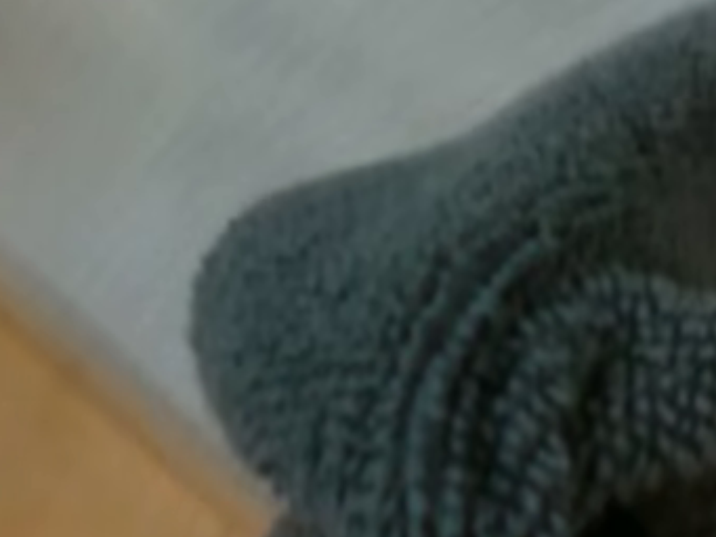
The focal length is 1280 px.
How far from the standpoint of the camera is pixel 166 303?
0.47 metres

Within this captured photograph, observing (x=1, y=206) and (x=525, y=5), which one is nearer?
(x=525, y=5)

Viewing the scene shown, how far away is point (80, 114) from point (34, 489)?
143 millimetres

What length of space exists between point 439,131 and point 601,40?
0.198 ft

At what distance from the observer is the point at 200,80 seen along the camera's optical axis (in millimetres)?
462

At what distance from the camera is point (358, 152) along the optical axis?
0.43 meters

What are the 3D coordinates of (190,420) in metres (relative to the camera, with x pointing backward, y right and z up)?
(-0.462, -0.060, -0.054)

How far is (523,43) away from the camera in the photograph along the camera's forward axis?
1.317 ft

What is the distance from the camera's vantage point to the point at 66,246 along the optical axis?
0.49 meters

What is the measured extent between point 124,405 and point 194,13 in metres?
0.14

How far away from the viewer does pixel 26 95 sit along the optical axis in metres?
0.50

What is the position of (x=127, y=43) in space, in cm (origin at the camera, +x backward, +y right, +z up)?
(-47.9, -8.6, 8.4)

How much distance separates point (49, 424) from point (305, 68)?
0.17 meters

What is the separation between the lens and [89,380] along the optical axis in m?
0.48

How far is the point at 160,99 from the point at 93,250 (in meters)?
0.06

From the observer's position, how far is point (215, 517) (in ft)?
1.50

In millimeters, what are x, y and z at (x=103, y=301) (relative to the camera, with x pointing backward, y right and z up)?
(-483, -94, -12)

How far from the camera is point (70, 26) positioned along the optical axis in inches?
19.39
